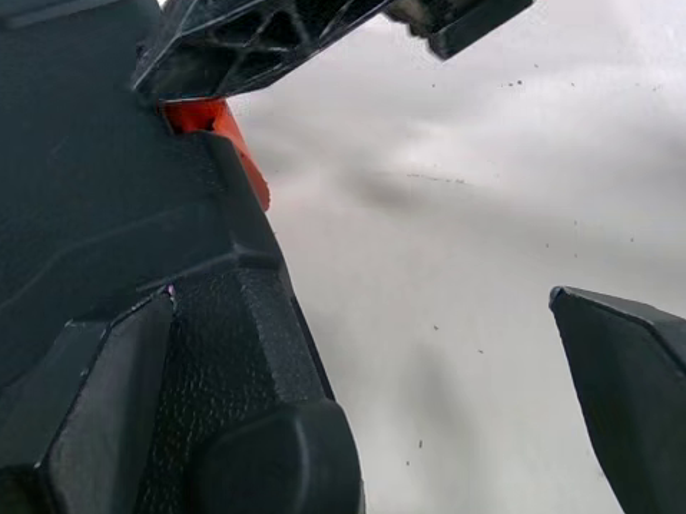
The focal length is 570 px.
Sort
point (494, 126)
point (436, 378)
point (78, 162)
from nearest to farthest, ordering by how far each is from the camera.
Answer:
point (78, 162)
point (436, 378)
point (494, 126)

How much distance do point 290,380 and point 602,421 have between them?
50 millimetres

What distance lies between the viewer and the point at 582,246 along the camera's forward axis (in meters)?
0.182

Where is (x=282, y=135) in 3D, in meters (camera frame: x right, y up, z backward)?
(-0.022, 0.044, -0.203)

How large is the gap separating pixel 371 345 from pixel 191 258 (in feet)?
0.229

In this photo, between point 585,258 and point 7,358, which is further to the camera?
point 585,258

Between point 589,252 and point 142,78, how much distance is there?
14.0cm

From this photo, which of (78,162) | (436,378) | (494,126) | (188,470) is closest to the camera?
(188,470)

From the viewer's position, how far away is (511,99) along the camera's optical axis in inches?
8.70

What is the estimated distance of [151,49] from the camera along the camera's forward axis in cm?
12.1

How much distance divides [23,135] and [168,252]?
48mm

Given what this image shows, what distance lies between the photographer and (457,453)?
0.469ft

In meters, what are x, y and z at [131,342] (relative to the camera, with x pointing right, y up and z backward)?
(-0.031, -0.013, -0.082)

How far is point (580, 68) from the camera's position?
0.769 feet

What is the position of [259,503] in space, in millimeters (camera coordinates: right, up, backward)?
(-12, -36, -81)

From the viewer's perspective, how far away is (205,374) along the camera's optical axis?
9.4cm

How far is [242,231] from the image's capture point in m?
0.111

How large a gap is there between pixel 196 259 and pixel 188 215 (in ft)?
0.036

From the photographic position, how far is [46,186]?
0.375 ft

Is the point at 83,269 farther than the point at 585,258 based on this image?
No

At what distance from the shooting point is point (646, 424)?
77 mm

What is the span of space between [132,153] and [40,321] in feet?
0.135
